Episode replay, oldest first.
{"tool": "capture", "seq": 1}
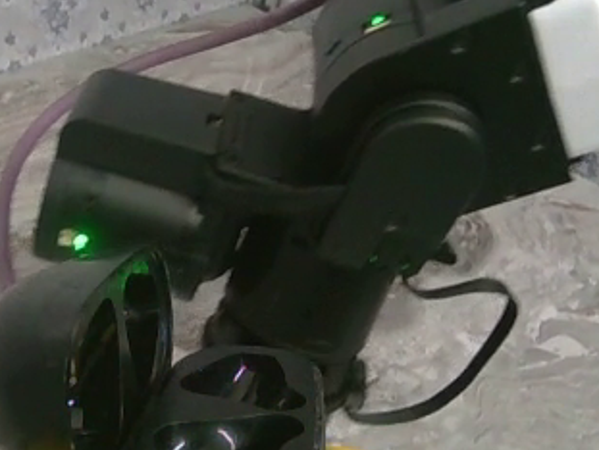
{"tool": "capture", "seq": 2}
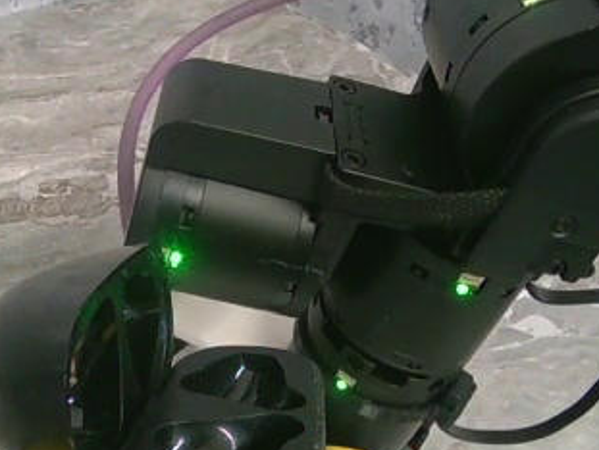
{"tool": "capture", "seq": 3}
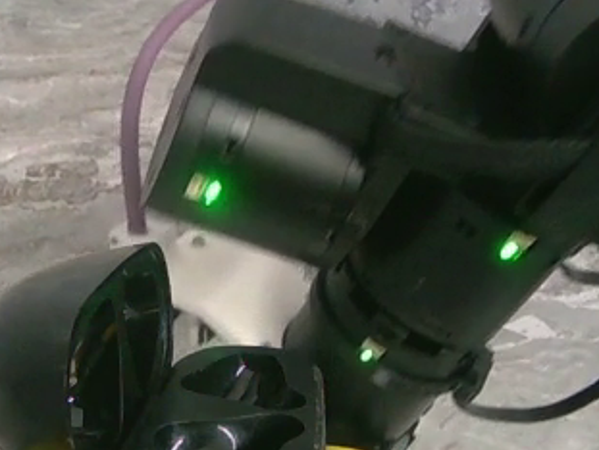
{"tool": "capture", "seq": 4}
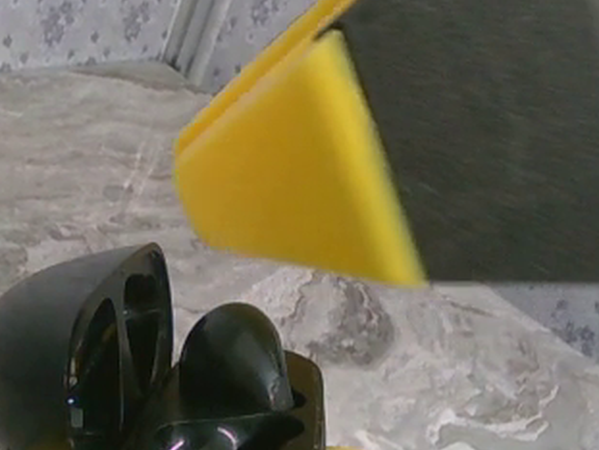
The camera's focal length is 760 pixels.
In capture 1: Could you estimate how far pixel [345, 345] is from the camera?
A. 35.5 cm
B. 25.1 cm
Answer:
B
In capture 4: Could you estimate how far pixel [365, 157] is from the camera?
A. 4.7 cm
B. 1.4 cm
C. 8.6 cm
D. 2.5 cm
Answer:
C
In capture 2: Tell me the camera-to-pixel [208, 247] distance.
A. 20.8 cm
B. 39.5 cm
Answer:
A
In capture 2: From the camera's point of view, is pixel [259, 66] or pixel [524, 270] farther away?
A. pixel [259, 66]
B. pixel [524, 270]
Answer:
A
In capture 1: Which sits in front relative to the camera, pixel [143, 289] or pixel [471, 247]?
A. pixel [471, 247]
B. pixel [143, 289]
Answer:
B
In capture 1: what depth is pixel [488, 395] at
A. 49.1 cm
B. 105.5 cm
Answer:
A
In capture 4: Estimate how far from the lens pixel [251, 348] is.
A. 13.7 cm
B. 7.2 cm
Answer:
B
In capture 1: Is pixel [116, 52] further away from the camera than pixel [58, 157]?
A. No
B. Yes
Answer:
B
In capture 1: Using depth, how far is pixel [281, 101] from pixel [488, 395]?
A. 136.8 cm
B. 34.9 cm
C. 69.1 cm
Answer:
B
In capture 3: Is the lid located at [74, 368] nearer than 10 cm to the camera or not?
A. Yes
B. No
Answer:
A
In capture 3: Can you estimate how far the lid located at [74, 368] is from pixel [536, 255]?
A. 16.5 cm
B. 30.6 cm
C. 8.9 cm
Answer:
A
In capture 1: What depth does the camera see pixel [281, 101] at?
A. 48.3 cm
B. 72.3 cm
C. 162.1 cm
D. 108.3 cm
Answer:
B
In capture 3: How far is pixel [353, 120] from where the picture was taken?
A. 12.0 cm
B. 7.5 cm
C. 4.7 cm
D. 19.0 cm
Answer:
D
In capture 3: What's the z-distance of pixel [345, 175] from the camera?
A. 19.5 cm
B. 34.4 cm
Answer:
A
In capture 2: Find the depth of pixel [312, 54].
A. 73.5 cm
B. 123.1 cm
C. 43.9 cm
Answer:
A
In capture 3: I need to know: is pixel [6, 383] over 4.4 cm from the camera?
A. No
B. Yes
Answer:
B
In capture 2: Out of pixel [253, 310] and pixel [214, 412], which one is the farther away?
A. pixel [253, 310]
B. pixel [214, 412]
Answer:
A
